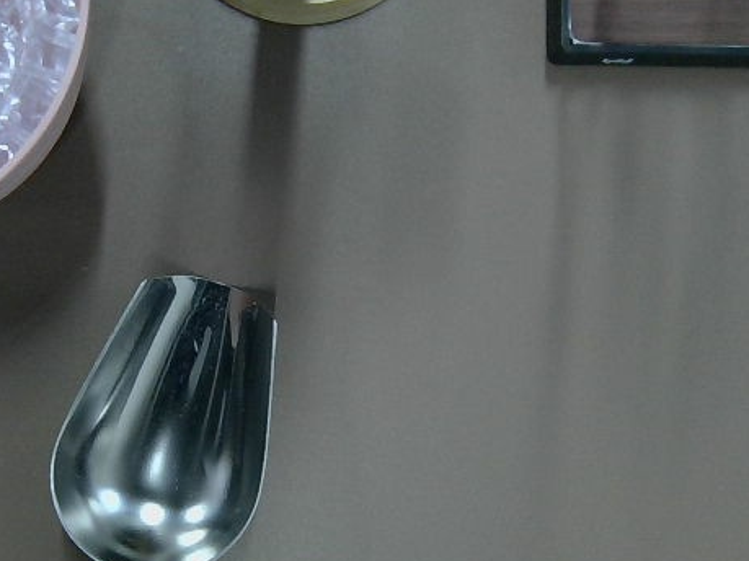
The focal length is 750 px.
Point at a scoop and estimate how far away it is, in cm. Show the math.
Location: (170, 432)
Endpoints: (58, 515), (243, 531)
Apparent size = sqrt((243 - 58)**2 + (531 - 515)**2) = 186 px
Actual size ~ 8.4 cm
Depth = focal length * actual size / apparent size = 750 * 8.4 / 186 = 33.9 cm
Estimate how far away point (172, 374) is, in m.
0.34
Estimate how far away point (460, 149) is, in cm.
37.4
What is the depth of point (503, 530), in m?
0.38
